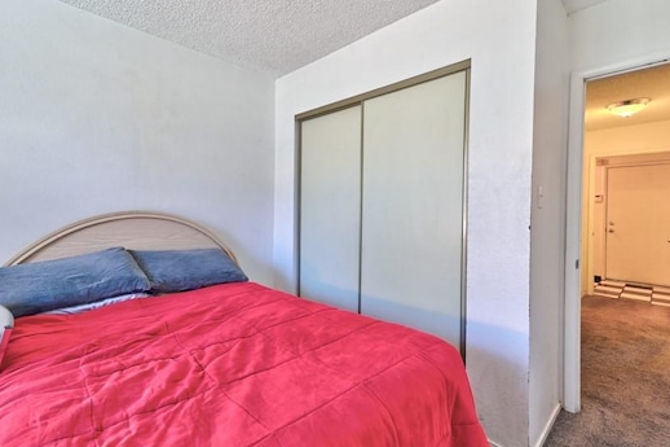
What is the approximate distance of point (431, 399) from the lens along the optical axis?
1.13 metres

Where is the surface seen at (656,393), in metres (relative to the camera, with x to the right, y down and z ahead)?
(2.16, 1.14, 2.46)

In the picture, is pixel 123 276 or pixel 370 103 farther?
pixel 370 103

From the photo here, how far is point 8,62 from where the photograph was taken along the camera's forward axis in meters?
1.84

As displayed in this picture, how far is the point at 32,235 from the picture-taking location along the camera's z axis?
1.95 m

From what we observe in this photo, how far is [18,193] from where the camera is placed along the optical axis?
1902mm

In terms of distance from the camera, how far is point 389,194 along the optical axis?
2.43m

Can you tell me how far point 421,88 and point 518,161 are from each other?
2.67 ft

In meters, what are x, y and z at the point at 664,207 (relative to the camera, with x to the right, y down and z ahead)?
(5.07, -0.25, 5.55)

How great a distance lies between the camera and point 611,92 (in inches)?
136

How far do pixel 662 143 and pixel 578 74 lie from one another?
373 cm

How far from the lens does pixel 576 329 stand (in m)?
2.28

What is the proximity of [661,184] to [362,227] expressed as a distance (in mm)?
5715

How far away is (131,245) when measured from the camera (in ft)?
7.61

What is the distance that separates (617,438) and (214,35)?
3594 mm

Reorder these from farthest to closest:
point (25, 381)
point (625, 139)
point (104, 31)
point (625, 139) → point (104, 31) → point (25, 381)

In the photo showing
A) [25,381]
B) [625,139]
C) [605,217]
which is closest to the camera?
[25,381]

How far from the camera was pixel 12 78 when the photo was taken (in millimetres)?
1858

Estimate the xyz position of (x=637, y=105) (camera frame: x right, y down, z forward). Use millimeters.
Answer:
(3169, -1250, 3734)

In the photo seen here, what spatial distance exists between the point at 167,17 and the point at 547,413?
3.44 meters

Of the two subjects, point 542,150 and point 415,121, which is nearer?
point 542,150

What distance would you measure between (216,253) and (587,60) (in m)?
2.79

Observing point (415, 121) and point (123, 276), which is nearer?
point (123, 276)
